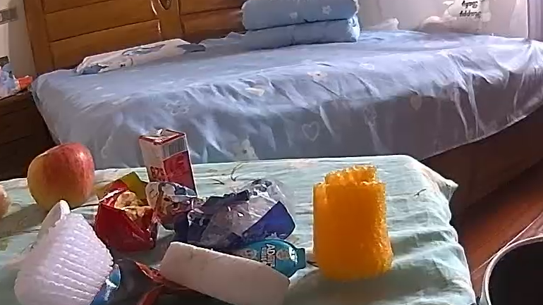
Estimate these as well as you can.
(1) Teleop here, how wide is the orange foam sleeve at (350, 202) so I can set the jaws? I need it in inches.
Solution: About 1.9 in.
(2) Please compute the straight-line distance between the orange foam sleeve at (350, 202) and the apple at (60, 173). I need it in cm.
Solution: About 35.6 cm.
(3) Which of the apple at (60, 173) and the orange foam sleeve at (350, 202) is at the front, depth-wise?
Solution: The orange foam sleeve.
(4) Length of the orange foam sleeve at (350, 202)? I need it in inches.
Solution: About 2.9 in.
